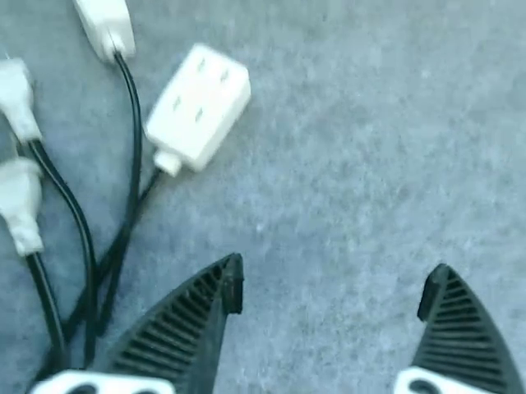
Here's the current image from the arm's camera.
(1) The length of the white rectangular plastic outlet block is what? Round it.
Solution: 6 cm
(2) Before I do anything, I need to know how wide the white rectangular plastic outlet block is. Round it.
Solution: 3 cm
